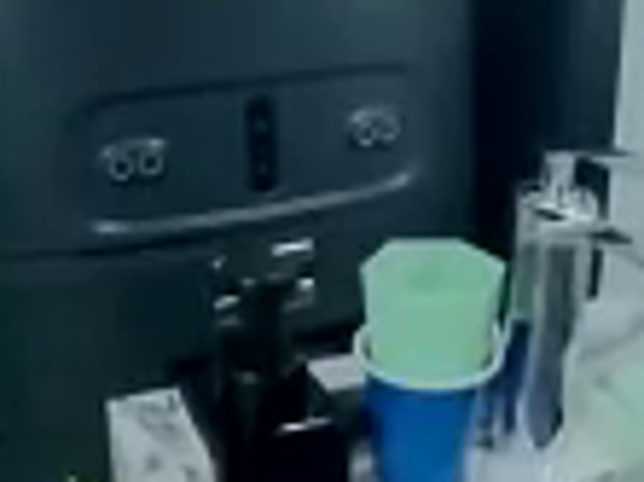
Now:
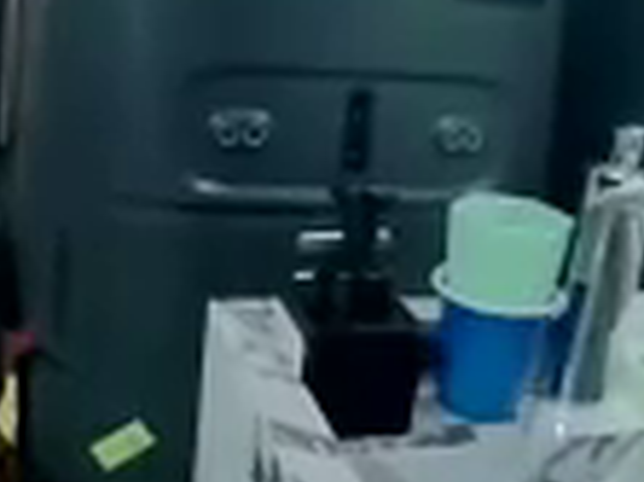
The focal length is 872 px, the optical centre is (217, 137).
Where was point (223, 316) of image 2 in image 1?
[124, 419]
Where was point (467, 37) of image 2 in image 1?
[367, 23]
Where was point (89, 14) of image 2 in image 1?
out of view
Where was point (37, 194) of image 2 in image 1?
out of view
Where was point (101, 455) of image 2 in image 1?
out of view
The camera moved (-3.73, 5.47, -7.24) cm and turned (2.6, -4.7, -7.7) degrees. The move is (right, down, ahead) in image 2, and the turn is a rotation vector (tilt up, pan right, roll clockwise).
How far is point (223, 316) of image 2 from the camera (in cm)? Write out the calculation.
Same point in image 1: (124, 419)
Lens distortion: too large to triangulate
Depth ≈ 51.0 cm
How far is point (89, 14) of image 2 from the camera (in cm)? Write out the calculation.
Same point in image 1: out of view, so can't triangulate
Depth ≈ 82.4 cm
